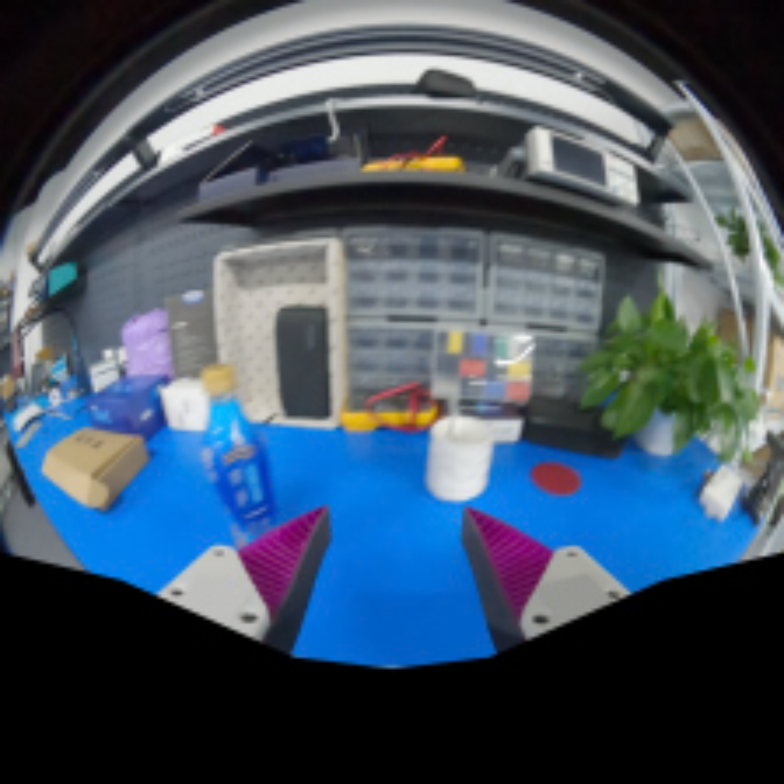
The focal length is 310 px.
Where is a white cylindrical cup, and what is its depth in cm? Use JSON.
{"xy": [460, 446], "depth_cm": 35.4}
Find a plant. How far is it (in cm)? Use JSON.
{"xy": [645, 362], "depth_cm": 39.6}
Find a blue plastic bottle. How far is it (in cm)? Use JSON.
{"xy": [232, 453], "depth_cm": 25.1}
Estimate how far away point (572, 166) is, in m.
0.303
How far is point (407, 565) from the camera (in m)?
0.295
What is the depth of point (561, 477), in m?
0.424
